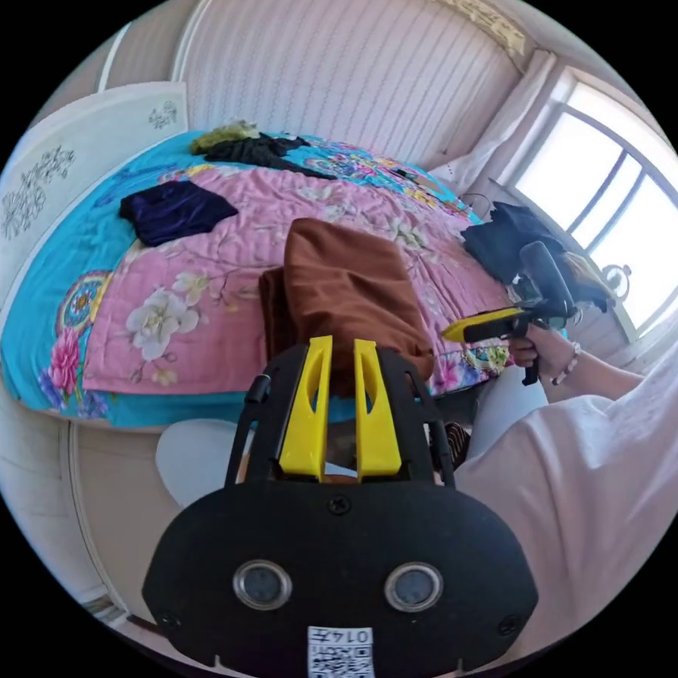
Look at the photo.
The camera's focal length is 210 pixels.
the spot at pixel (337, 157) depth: 107.0 cm.
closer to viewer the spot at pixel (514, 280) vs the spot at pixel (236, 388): The spot at pixel (236, 388).
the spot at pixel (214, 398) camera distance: 29.6 cm.
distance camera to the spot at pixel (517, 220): 60.9 cm.
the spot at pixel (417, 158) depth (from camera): 165.1 cm.
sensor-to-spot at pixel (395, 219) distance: 71.5 cm.
